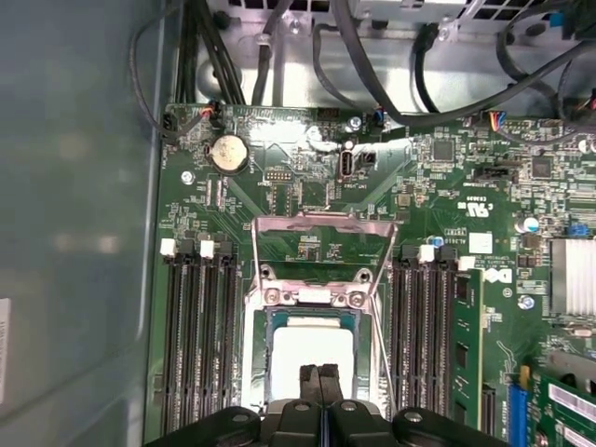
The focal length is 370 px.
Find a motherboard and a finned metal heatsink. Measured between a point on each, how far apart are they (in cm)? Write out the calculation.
Motherboard: at (419, 260), depth ≈ 19.8 cm
Finned metal heatsink: at (574, 255), depth ≈ 20.4 cm
Difference across the image ≈ 8.9 cm
Depth difference = 20.4 − 19.8 = 0.6 cm
Total distance = √(difference across the image² + depth difference²) = √(8.9² + 0.6²) = 8.9 cm
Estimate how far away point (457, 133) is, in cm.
21.7
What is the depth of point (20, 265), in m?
0.11
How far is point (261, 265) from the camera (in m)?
0.20
